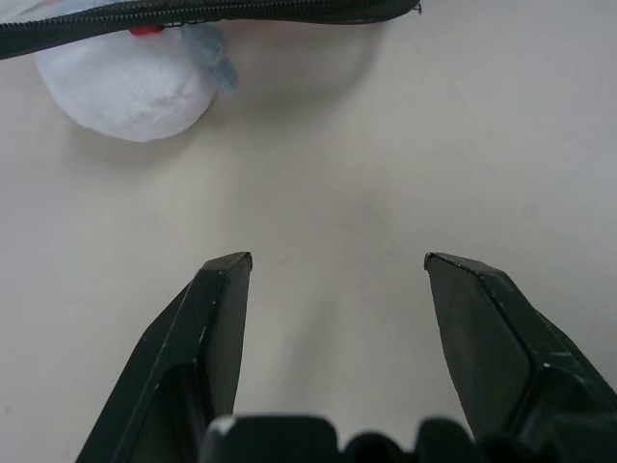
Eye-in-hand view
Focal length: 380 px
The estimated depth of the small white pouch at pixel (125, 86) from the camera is 0.157 metres.
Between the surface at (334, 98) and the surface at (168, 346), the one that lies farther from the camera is the surface at (334, 98).
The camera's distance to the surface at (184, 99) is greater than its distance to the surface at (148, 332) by 0.099 metres.
